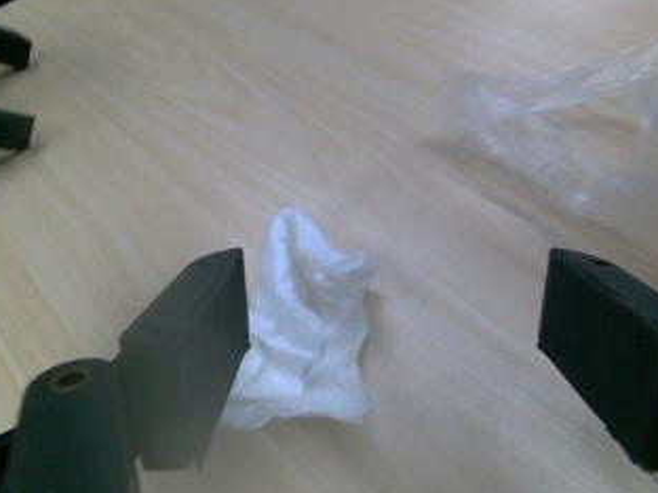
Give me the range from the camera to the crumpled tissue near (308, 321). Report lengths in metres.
0.162 m
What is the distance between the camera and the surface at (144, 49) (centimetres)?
32.8 cm
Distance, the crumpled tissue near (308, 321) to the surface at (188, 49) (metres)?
0.241 m
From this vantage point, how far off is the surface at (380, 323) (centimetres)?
18.4 cm
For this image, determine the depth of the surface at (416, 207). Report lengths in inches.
8.3 in
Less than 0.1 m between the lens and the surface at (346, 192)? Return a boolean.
false
